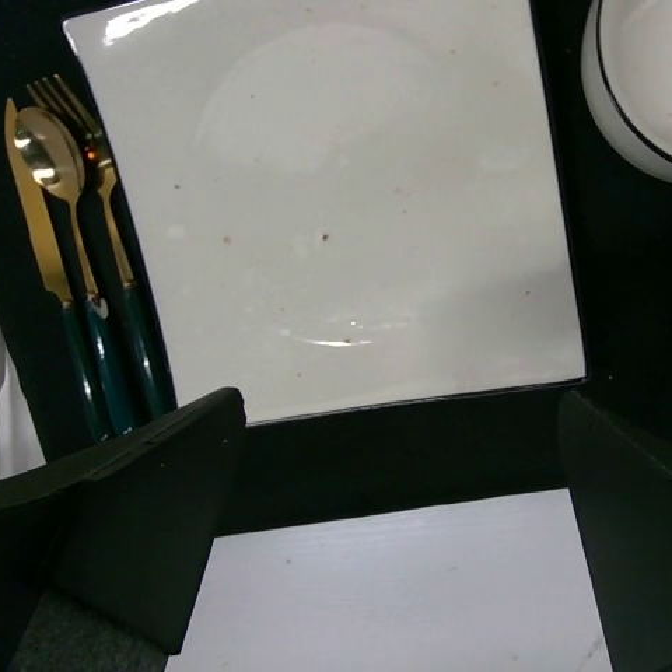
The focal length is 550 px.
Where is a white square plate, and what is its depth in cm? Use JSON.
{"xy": [338, 168], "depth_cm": 26.2}
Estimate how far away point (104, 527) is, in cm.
8.8
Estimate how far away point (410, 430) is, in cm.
28.2
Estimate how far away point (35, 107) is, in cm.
28.1
